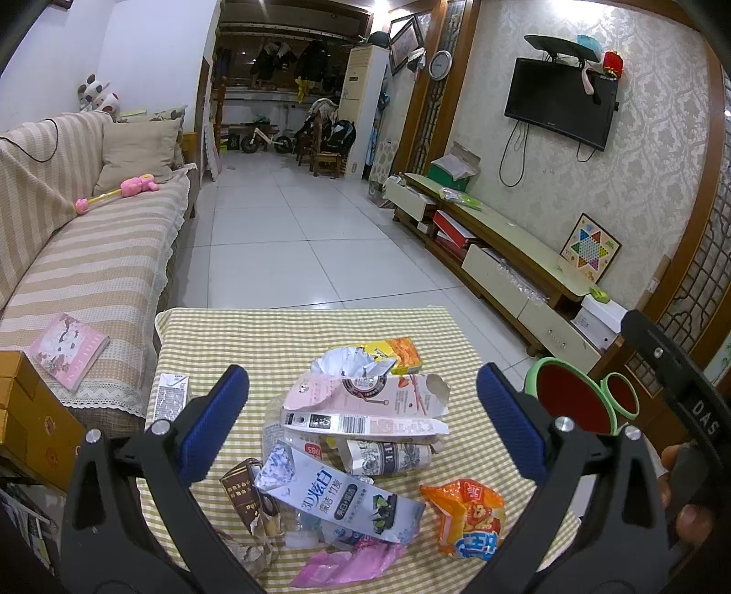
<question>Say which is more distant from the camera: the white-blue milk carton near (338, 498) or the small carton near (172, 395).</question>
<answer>The small carton</answer>
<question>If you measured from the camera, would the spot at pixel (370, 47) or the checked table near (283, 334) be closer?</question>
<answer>The checked table near (283, 334)</answer>
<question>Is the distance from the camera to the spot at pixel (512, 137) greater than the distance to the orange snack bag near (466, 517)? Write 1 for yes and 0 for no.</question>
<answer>1</answer>
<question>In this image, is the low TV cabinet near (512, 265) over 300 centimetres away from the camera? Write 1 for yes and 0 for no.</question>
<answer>0</answer>
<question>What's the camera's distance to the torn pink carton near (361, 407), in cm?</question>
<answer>About 25.1 centimetres</answer>
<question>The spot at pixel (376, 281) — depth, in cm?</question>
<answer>About 146.8 centimetres</answer>
